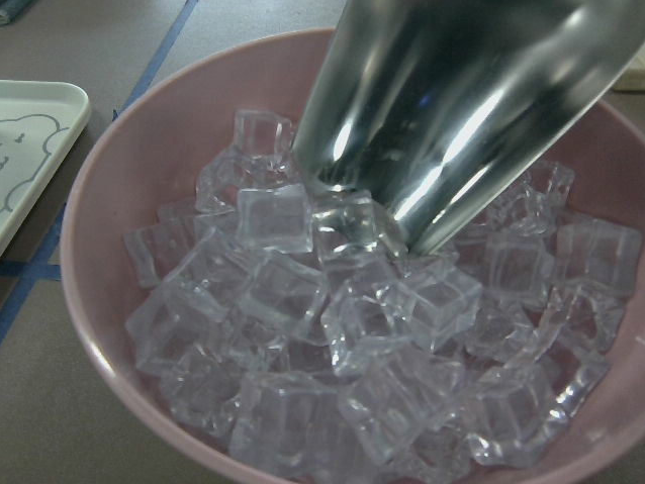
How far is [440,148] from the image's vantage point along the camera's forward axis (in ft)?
0.536

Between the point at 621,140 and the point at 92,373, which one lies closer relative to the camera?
the point at 621,140

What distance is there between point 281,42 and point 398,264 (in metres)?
0.120

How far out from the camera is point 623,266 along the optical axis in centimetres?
17.0

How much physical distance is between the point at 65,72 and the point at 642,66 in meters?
0.441

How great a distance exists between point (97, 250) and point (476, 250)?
13.9cm

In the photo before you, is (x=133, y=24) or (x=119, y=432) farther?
(x=133, y=24)

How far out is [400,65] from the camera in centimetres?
16.0

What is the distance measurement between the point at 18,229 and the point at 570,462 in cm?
28.9

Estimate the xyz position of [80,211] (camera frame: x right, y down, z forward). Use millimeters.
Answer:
(-80, -10, 155)

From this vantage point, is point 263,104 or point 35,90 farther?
point 35,90

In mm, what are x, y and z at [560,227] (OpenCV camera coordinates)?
(98, -6, 193)

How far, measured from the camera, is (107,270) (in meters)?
0.161

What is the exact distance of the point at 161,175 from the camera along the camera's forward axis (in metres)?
0.202

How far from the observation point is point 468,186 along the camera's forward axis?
163 millimetres

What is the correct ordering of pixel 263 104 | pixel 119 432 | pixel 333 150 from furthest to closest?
1. pixel 263 104
2. pixel 119 432
3. pixel 333 150

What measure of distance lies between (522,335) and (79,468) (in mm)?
182

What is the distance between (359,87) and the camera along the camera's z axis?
0.554 feet

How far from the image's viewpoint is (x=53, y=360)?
0.722 feet

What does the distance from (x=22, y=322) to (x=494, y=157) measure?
0.754ft

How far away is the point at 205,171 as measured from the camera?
0.715 feet

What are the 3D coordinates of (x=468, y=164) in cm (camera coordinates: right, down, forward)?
(5.0, -2.7, 16.1)

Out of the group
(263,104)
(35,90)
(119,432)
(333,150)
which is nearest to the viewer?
(333,150)
